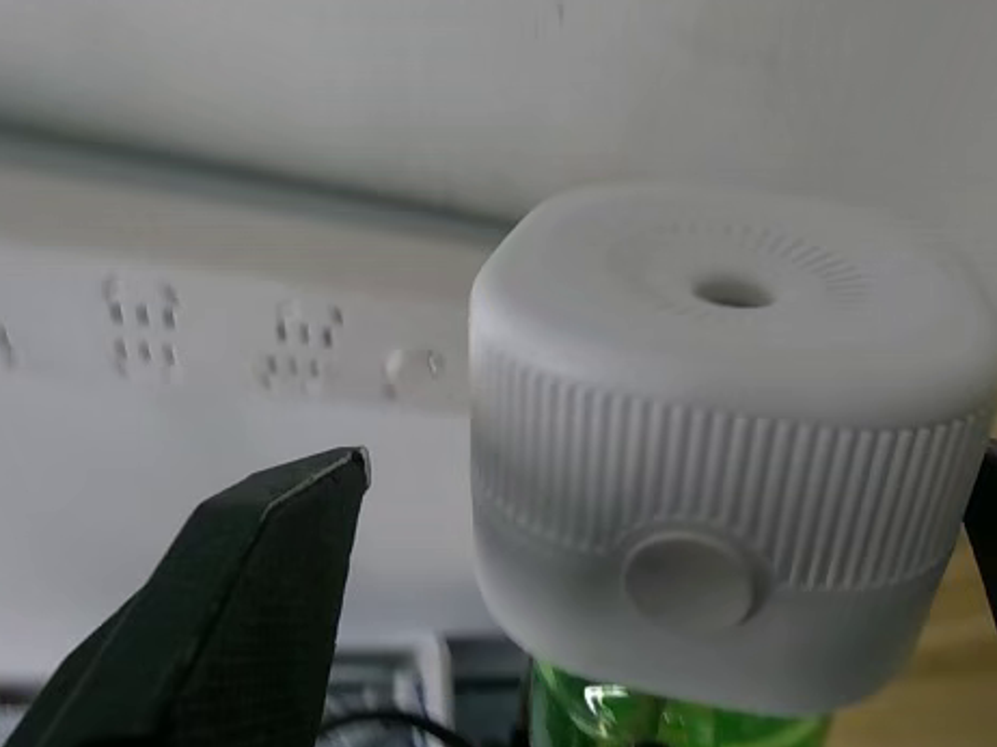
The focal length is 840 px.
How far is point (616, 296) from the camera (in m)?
0.085
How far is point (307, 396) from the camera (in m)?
0.280
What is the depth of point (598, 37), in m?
0.184
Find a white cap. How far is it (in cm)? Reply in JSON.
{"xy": [736, 389], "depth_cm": 7.4}
